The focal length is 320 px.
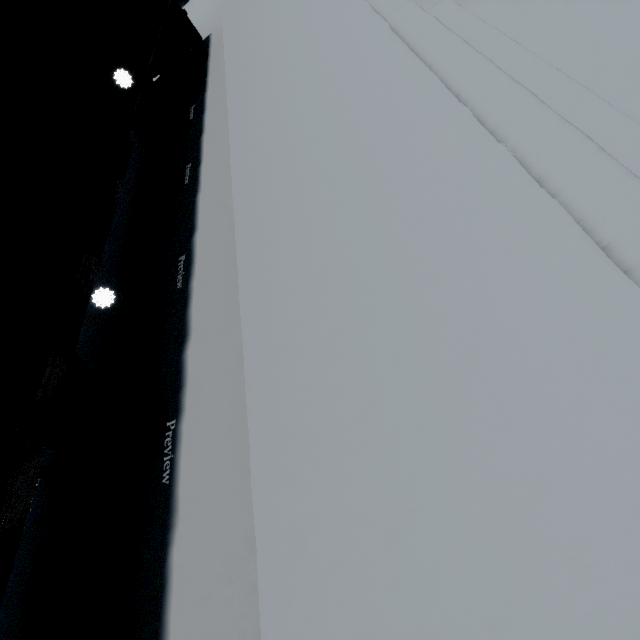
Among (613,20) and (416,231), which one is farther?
(613,20)

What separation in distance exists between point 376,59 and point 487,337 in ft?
11.8

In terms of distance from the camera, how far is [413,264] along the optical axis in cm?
231

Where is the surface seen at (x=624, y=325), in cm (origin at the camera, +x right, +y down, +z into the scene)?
(150, 3, 157)

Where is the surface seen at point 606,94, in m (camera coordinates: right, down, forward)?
(2.17, -1.71, 2.43)

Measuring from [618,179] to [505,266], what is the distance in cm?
76

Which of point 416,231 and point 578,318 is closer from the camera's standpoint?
point 578,318

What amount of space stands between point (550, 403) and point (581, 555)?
0.62 m

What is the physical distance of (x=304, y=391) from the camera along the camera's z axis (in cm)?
230

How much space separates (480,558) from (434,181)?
95.9 inches

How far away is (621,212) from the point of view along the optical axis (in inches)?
69.5

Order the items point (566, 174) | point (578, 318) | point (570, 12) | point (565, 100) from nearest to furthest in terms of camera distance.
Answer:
1. point (578, 318)
2. point (566, 174)
3. point (565, 100)
4. point (570, 12)

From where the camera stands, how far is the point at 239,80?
5570 millimetres

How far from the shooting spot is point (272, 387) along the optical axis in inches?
96.6

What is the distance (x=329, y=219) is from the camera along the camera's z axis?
9.64 feet

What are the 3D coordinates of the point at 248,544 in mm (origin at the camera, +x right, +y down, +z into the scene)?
(-564, 1770, 2523)

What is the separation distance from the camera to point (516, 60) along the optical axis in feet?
9.50

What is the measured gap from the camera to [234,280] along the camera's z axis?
402cm

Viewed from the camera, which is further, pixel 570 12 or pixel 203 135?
pixel 203 135

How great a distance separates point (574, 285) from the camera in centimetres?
175

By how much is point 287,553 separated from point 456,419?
1.27m

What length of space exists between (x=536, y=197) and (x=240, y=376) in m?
2.88

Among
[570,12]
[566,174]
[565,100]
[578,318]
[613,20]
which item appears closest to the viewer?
[578,318]
